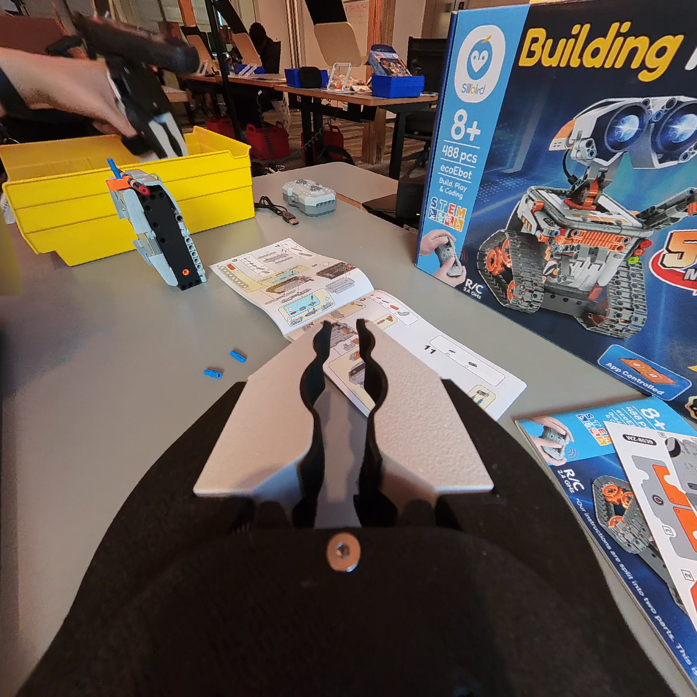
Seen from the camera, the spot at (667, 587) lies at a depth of 152 millimeters.
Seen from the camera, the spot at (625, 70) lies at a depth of 173 millimeters.
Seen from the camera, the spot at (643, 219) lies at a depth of 195 millimeters.
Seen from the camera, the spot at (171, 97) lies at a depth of 1202 millimeters.
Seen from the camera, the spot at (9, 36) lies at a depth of 1563 millimeters.
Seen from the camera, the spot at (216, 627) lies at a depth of 42 millimeters.
